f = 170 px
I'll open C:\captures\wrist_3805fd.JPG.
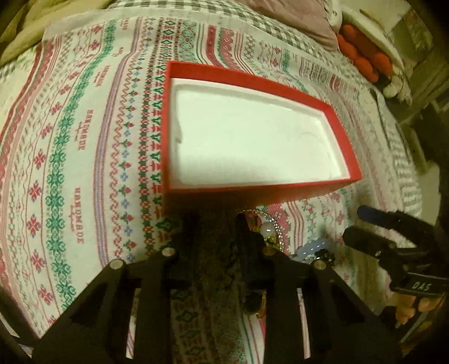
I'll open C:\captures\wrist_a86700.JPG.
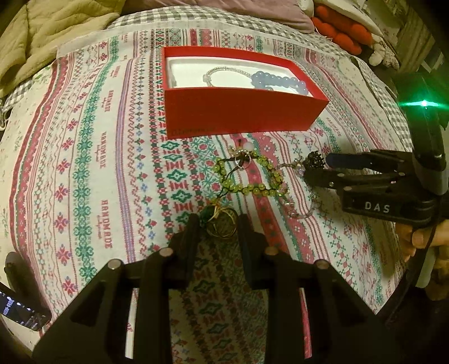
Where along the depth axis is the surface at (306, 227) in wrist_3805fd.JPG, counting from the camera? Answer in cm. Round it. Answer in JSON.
{"answer_cm": 15}
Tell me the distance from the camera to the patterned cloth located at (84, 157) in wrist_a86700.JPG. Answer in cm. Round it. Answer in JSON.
{"answer_cm": 13}
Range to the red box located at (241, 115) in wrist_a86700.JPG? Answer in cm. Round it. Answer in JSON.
{"answer_cm": 15}
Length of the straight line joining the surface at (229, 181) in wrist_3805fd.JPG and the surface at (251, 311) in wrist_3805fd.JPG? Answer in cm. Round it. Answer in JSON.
{"answer_cm": 10}
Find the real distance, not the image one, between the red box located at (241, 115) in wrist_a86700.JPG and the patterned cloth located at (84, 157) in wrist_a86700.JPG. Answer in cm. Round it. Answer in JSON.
{"answer_cm": 16}
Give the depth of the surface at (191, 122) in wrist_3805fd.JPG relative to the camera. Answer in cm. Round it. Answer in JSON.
{"answer_cm": 11}
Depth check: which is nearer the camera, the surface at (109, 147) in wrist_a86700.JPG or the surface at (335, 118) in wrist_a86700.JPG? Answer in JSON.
{"answer": "surface at (109, 147) in wrist_a86700.JPG"}
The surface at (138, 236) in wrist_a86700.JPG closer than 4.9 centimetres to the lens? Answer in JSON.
{"answer": false}
